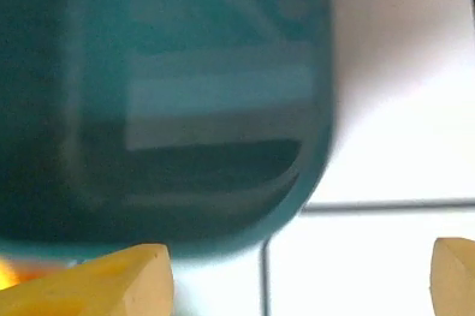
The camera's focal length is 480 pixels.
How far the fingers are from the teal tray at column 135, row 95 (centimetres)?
16.8 cm.

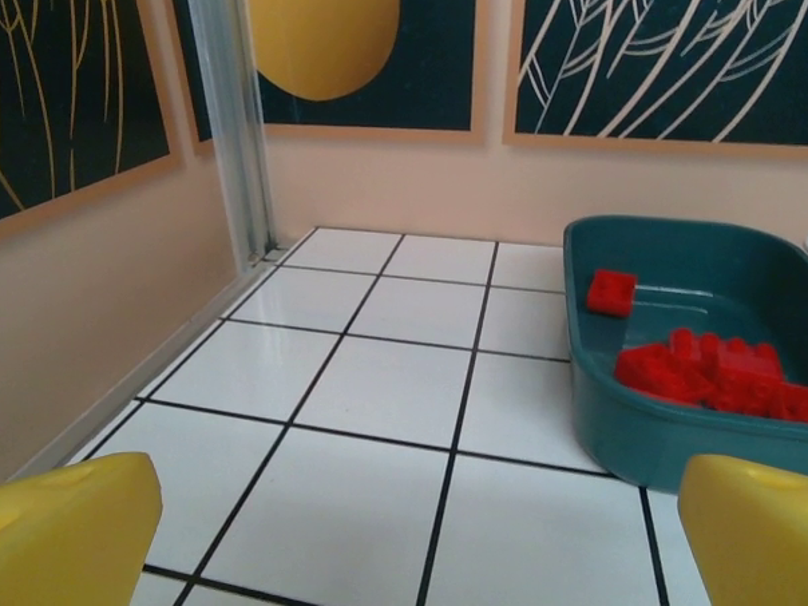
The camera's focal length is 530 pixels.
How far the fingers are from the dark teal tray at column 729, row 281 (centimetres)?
41.3 cm.

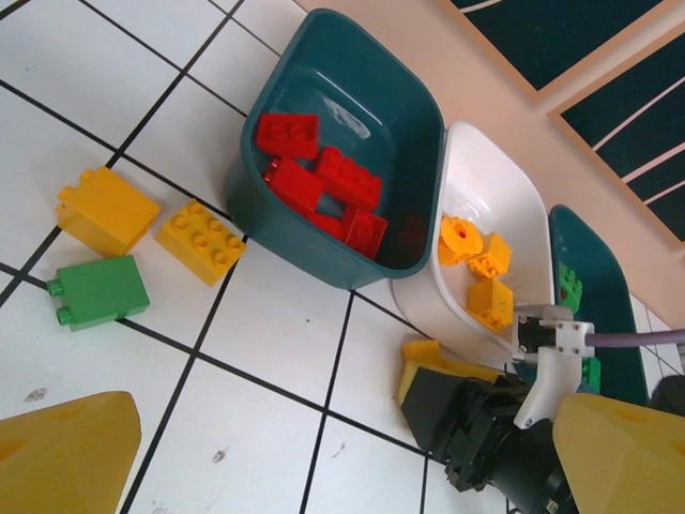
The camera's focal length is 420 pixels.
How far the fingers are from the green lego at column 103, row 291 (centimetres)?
18.5 cm.

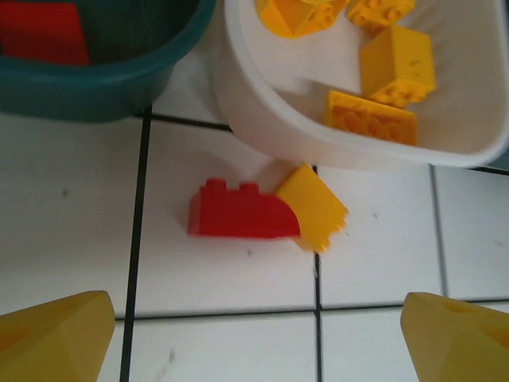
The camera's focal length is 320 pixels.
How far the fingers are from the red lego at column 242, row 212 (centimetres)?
5.3 cm.

